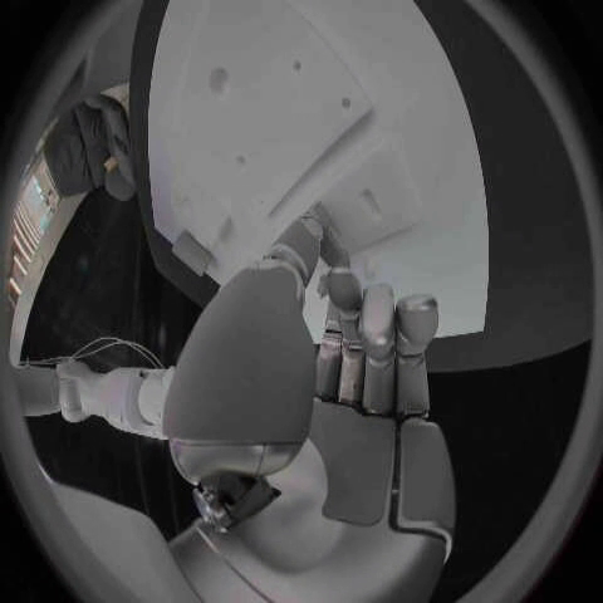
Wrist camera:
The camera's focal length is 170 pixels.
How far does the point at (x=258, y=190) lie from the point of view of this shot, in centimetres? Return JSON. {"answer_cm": 13.0}
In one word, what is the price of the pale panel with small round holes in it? Unknown
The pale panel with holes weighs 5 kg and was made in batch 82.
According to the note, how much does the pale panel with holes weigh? 5 kg
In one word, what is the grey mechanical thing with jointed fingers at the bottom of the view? Hand
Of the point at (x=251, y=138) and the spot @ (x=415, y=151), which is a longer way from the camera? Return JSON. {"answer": "point at (x=251, y=138)"}
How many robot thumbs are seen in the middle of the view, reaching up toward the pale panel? There is one thumb.
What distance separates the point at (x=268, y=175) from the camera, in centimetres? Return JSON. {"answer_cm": 11.7}
